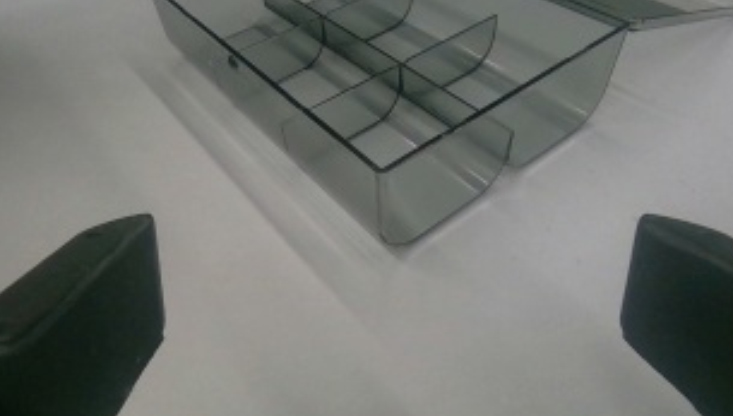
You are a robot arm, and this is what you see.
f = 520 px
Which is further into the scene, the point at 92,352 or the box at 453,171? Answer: The box at 453,171.
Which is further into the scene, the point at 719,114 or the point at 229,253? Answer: The point at 719,114.
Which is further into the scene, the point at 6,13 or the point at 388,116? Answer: The point at 6,13.
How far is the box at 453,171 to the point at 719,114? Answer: 138 millimeters.
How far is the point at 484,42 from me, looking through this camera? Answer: 251 millimeters.
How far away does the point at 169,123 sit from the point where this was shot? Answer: 244 millimeters.
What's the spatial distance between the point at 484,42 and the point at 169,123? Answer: 155 millimeters.
